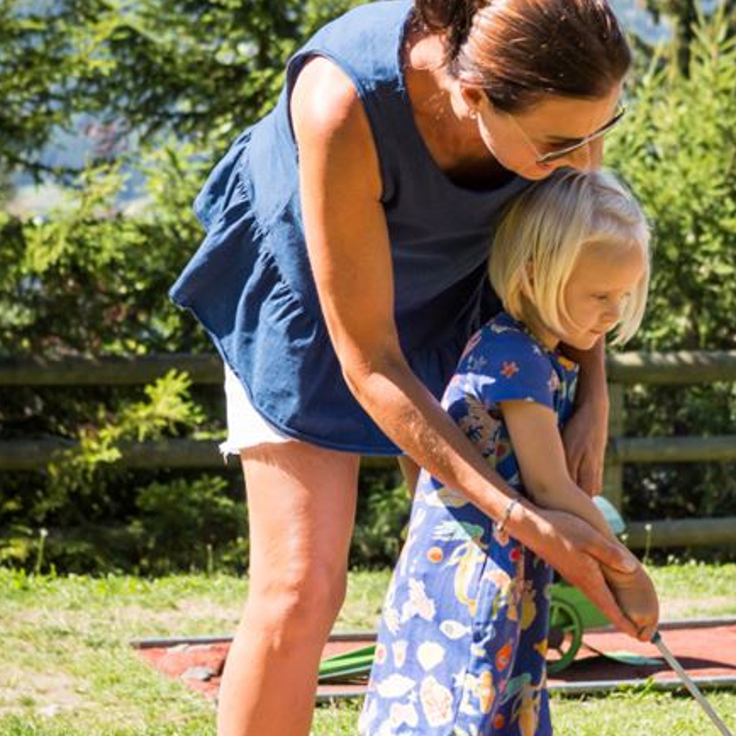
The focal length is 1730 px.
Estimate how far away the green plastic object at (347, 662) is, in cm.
519.1
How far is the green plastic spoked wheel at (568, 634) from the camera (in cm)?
528.1
